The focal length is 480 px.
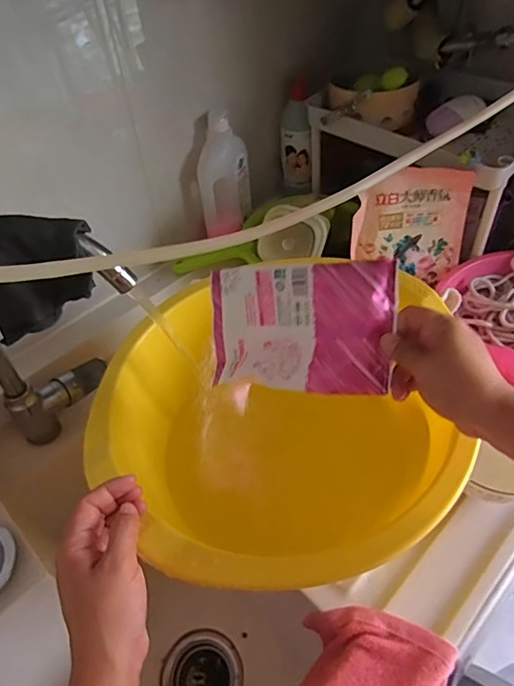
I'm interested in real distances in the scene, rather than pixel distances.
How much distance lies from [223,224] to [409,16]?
0.400 meters

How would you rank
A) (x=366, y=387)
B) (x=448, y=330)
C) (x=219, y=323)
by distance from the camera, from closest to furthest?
1. (x=448, y=330)
2. (x=366, y=387)
3. (x=219, y=323)

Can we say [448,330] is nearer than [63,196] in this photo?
Yes

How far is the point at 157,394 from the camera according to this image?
1.966 feet

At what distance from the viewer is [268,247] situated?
709mm

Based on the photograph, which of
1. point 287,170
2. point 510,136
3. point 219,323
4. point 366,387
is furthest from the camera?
point 287,170

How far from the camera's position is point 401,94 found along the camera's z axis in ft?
2.363

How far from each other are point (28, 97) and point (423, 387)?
548 mm

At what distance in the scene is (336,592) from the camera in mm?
514

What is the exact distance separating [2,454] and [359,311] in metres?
0.517

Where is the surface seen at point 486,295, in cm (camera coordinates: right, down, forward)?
(34.2, -7.1, 71.8)

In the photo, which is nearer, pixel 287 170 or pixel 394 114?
pixel 394 114

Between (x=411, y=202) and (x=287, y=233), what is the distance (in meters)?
0.177

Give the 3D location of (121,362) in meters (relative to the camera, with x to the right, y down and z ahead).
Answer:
(-0.153, 0.022, 0.544)

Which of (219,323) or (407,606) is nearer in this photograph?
(219,323)

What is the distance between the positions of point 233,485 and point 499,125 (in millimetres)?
663

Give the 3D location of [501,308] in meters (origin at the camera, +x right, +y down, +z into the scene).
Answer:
(0.339, -0.048, 0.668)

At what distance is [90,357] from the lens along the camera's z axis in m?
0.688

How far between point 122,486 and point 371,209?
49.6 centimetres

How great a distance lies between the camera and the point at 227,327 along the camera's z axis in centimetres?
48.2

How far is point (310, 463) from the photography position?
570 mm

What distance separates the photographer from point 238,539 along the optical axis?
54.1cm

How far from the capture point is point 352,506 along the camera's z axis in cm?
55.4
